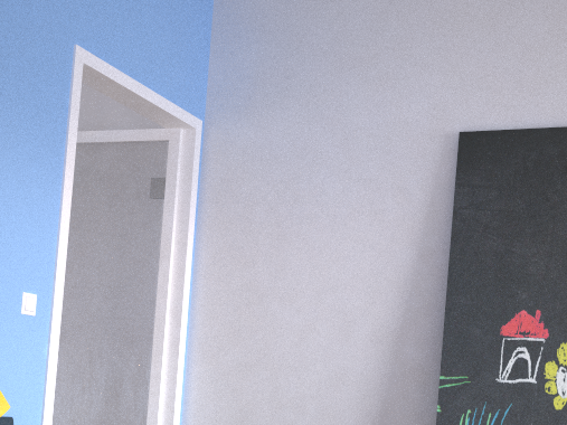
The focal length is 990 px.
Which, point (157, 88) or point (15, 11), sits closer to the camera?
point (15, 11)

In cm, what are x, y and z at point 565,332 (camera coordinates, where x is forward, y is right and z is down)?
(392, 113, 48)

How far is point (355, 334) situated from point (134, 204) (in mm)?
1285

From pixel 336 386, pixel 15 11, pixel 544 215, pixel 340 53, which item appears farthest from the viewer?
pixel 340 53

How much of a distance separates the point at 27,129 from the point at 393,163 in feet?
5.38

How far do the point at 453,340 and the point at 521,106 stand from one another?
1.06 m

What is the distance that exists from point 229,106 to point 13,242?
160 centimetres

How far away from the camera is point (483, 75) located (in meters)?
4.41

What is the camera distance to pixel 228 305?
4687 mm

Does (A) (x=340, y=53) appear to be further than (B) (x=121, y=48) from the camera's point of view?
Yes

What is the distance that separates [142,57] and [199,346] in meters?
1.35

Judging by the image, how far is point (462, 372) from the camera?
4032 millimetres

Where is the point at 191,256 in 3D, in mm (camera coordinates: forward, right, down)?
(4776, -440, 214)

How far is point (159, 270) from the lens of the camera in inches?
186

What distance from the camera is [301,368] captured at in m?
4.47

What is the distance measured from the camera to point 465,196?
14.0 feet

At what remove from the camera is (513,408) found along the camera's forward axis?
3.91 metres

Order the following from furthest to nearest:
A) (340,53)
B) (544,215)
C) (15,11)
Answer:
(340,53)
(544,215)
(15,11)

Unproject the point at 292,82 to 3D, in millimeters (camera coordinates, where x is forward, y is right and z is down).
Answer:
(4793, 44, -611)

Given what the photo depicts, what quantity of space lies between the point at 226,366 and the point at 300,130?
1.16 meters

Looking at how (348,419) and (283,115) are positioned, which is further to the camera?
(283,115)

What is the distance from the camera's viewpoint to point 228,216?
4.79m

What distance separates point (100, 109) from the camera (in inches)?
206
